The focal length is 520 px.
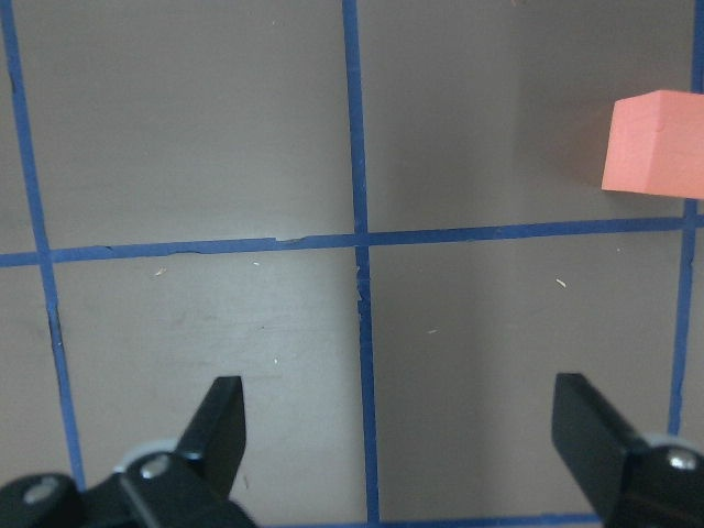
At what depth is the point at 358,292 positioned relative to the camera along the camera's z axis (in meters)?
0.39

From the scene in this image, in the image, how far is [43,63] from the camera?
1.185ft

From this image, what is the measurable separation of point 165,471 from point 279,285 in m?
0.29

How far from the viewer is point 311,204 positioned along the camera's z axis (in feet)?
1.24

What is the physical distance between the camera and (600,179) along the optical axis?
0.37 metres

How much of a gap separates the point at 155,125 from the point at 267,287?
0.464 ft

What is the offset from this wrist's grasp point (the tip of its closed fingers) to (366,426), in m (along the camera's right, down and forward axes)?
(-0.007, 0.092, 0.251)

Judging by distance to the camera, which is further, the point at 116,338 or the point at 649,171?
the point at 116,338

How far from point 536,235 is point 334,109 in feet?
0.57

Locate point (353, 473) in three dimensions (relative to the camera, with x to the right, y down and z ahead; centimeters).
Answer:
(-0.6, 17.2, 41.8)

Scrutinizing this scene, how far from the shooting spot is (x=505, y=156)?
0.37 meters

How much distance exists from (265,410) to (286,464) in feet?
0.16

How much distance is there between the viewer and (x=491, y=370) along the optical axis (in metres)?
0.40

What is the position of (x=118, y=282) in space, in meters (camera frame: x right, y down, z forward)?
(-0.184, 0.015, 0.391)

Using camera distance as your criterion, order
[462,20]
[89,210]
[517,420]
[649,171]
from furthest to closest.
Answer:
[517,420], [89,210], [462,20], [649,171]

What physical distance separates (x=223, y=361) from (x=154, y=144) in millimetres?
170

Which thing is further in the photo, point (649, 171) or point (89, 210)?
point (89, 210)

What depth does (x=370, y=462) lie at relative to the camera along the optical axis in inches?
16.39

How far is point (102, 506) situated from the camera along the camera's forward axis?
0.10 metres

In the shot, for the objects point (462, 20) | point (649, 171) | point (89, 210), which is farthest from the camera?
point (89, 210)

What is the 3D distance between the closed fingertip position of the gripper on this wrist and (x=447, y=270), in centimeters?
23.4

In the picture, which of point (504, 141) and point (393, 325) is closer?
point (504, 141)

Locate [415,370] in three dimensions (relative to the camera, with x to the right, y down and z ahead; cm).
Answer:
(4.2, 8.4, 40.0)

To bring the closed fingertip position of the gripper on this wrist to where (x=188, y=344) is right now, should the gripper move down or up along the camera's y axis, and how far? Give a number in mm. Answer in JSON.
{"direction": "down", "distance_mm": 25}

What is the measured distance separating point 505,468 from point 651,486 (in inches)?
14.10

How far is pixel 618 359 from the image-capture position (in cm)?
39.6

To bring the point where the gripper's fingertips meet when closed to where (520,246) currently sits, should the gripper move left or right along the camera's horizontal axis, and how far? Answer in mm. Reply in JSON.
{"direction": "right", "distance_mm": 107}
